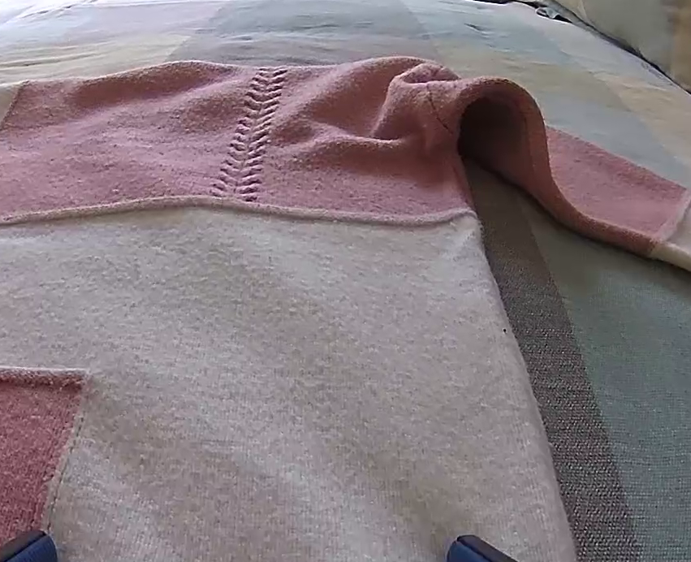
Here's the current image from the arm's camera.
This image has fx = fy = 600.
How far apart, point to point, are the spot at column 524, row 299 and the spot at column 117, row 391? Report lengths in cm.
roughly 15.8 centimetres

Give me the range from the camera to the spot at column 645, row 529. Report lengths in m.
Close to 0.156 metres.

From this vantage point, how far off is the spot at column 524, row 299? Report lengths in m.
0.239 metres from the camera.

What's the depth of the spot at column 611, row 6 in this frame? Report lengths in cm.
Around 76.6 centimetres.

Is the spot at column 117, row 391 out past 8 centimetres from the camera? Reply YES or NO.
YES

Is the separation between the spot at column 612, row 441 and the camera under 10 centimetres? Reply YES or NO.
NO

